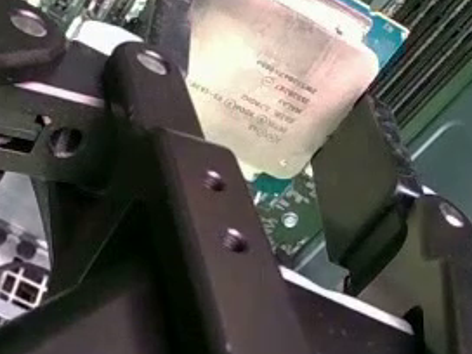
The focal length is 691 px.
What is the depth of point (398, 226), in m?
0.127
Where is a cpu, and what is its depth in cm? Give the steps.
Location: (283, 69)
Endpoints: (187, 15), (348, 112)
Span in pixels = sqrt((348 - 187)^2 + (112 - 15)^2) = 188 px
Physical span: about 4.3 cm
Depth = focal length * physical span / span in pixels = 691 * 4.3 / 188 = 15.8 cm
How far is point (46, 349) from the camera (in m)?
0.066
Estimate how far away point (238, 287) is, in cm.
7.5
